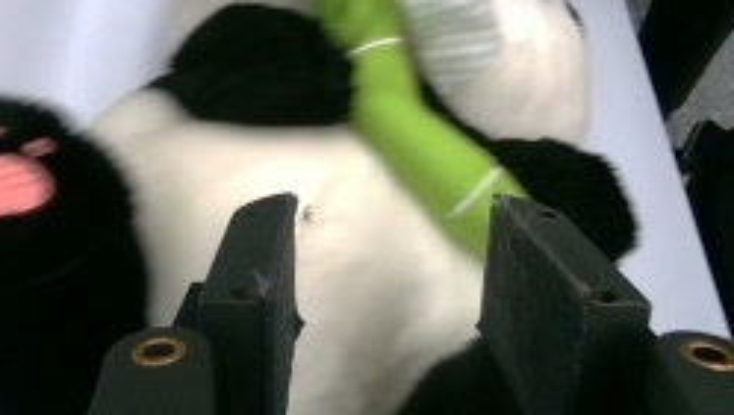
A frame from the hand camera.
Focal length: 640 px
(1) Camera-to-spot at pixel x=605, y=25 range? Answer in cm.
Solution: 31.5 centimetres
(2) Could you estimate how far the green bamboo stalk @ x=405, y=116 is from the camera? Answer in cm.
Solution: 15.6 centimetres
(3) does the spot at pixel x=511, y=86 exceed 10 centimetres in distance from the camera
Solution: Yes
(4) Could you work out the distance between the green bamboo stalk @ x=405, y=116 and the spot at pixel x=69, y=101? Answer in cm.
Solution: 16.9 centimetres
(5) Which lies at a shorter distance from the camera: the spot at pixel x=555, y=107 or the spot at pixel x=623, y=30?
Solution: The spot at pixel x=555, y=107
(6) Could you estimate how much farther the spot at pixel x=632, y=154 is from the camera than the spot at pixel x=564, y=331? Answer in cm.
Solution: 20.9 centimetres
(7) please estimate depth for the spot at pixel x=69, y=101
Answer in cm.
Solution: 25.8 centimetres
